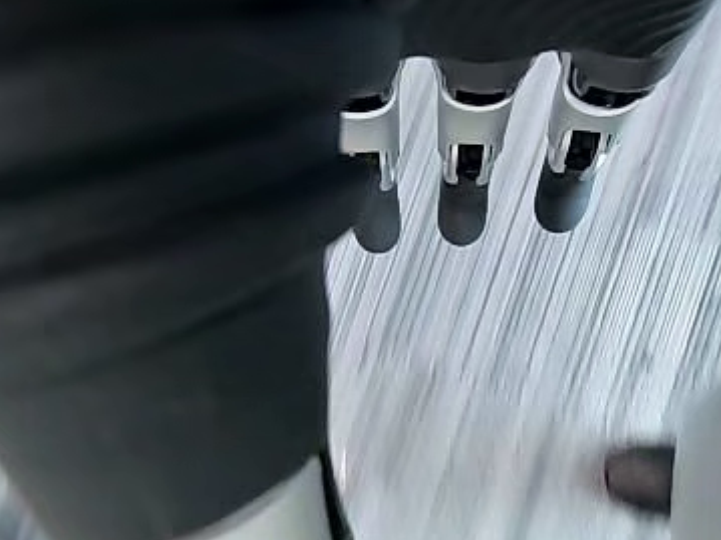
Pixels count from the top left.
Tell me the distance from the camera to the spot at pixel column 418, row 470.
A: 278 mm B: 595 mm C: 130 mm D: 61 mm
B
What is the true 3D distance from the spot at pixel column 460, row 27 to the spot at pixel column 420, row 282?
A: 541 mm B: 246 mm C: 112 mm D: 51 mm
A
Given the spot at pixel column 420, row 282 and the spot at pixel column 272, row 338, return the one closer to the camera.
A: the spot at pixel column 272, row 338 B: the spot at pixel column 420, row 282
A
